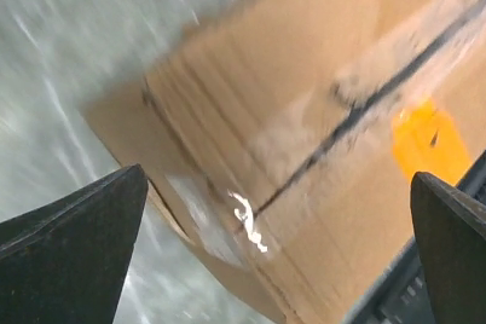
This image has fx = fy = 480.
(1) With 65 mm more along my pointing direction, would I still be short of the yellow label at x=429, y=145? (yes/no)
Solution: Yes
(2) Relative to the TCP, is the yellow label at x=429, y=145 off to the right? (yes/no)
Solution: Yes
